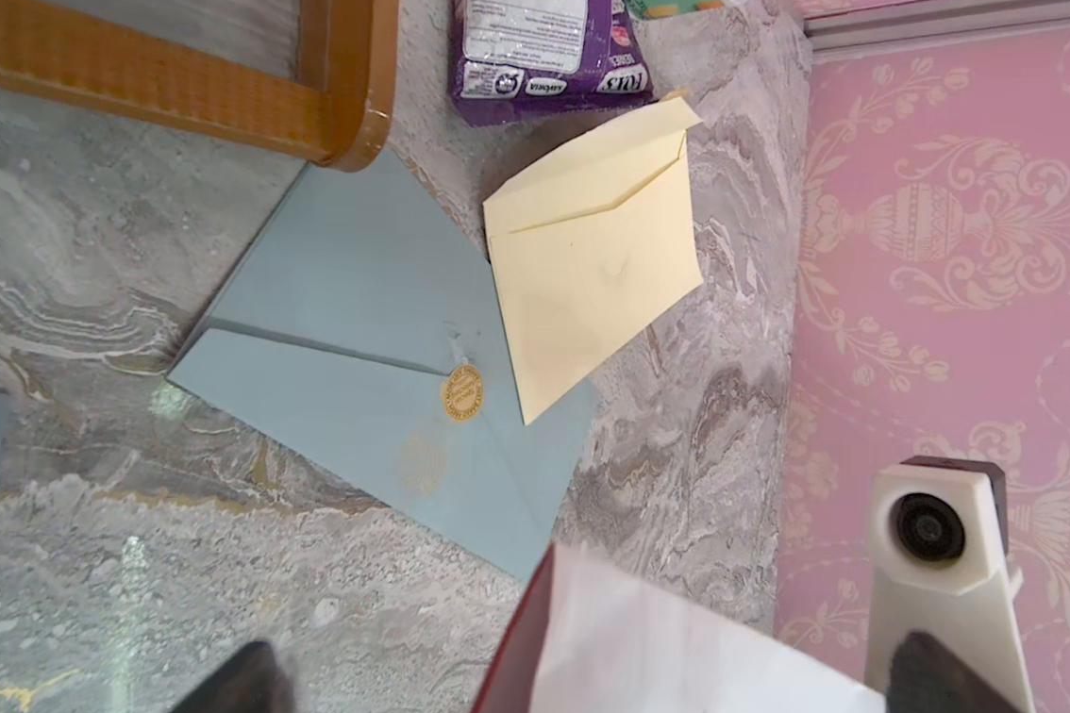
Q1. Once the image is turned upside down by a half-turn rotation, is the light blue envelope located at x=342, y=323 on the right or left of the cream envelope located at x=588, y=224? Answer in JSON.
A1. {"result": "right"}

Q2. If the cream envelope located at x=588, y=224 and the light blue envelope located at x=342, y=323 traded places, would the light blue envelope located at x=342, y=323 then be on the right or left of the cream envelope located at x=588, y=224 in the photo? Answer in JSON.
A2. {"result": "right"}

